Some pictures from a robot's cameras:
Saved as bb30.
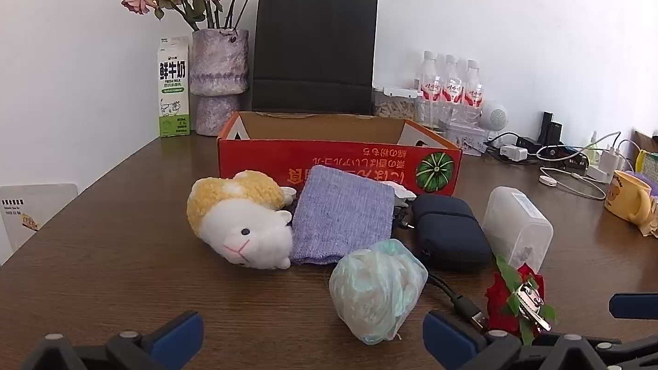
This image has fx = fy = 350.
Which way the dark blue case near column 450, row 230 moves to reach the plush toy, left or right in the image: left.
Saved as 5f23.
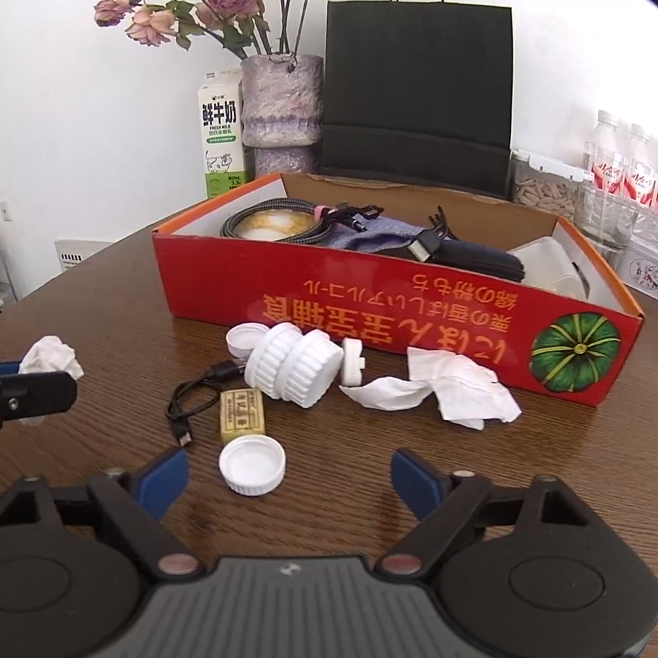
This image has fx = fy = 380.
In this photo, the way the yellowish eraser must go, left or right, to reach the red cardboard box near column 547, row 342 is right.
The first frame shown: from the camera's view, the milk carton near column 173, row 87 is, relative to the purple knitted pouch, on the left.
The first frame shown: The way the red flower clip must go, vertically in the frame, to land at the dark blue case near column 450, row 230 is up.
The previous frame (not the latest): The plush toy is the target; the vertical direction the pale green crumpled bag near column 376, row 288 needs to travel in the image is up.
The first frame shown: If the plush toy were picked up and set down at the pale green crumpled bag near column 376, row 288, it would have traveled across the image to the right.
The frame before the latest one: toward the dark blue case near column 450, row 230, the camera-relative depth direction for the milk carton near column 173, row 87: closer
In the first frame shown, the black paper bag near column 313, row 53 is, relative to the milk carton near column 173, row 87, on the right.
